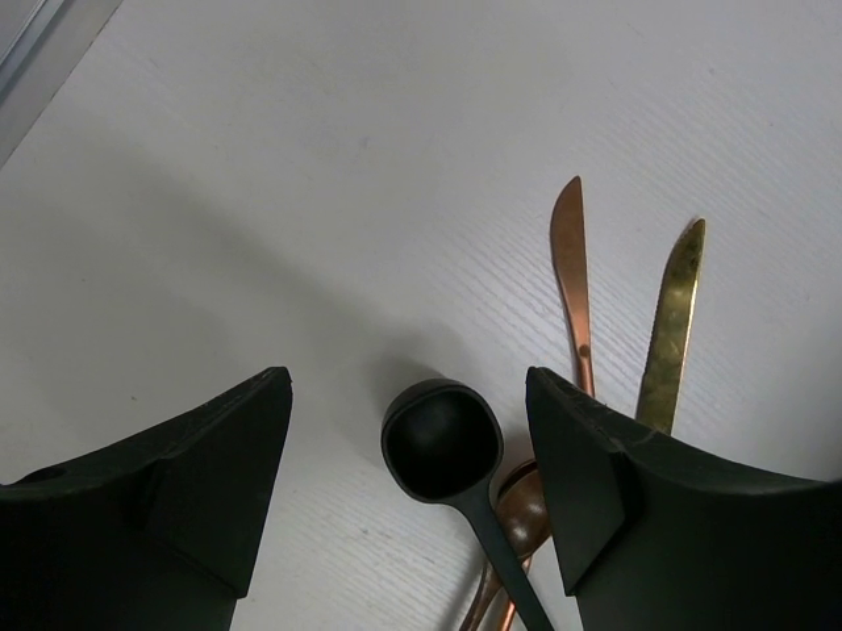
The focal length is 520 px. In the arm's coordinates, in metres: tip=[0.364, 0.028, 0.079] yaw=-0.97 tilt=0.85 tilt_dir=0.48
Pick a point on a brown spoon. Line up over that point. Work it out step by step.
Brown spoon: pixel (521, 509)
Where the gripper would land: (388, 354)
Offset right in the picture ≈ 0.053 m
Offset up in the picture ≈ -0.063 m
Picture right, in the arm's axes = (cos(yaw), sin(yaw)) = (cos(-0.97), sin(-0.97)) = (0.565, -0.825)
Picture up, in the arm's axes = (-sin(yaw), cos(yaw)) = (0.825, 0.565)
Move = offset right × picture right + offset up × picture up = 0.053 × (0.565, -0.825) + (-0.063) × (0.825, 0.565) = (-0.022, -0.079) m
New position = tip + move = (0.364, 0.028) + (-0.022, -0.079) = (0.342, -0.051) m
Distance to move = √((-0.022)² + (-0.079)²) = 0.082 m
Lined up before moving (within 0.02 m)? 0.082 ≥ 0.02, so no
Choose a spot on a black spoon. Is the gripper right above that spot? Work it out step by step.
Black spoon: pixel (442, 439)
Where the gripper would land: (388, 354)
Offset right in the picture ≈ 0.020 m
Offset up in the picture ≈ -0.033 m
Picture right, in the arm's axes = (cos(yaw), sin(yaw)) = (cos(-0.97), sin(-0.97)) = (0.565, -0.825)
Picture up, in the arm's axes = (-sin(yaw), cos(yaw)) = (0.825, 0.565)
Move = offset right × picture right + offset up × picture up = 0.020 × (0.565, -0.825) + (-0.033) × (0.825, 0.565) = (-0.016, -0.035) m
New position = tip + move = (0.364, 0.028) + (-0.016, -0.035) = (0.348, -0.007) m
Distance to move = √((-0.016)² + (-0.035)²) = 0.038 m
Lined up (within 0.02 m)? 0.038 ≥ 0.02, so no
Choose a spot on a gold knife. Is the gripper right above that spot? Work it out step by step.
Gold knife: pixel (676, 301)
Where the gripper would land: (388, 354)
Offset right in the picture ≈ 0.129 m
Offset up in the picture ≈ 0.021 m
Picture right, in the arm's axes = (cos(yaw), sin(yaw)) = (cos(-0.97), sin(-0.97)) = (0.565, -0.825)
Picture up, in the arm's axes = (-sin(yaw), cos(yaw)) = (0.825, 0.565)
Move = offset right × picture right + offset up × picture up = 0.129 × (0.565, -0.825) + 0.021 × (0.825, 0.565) = (0.090, -0.095) m
New position = tip + move = (0.364, 0.028) + (0.090, -0.095) = (0.454, -0.067) m
Distance to move = √(0.090² + (-0.095)²) = 0.131 m
Lined up (within 0.02 m)? 0.131 ≥ 0.02, so no
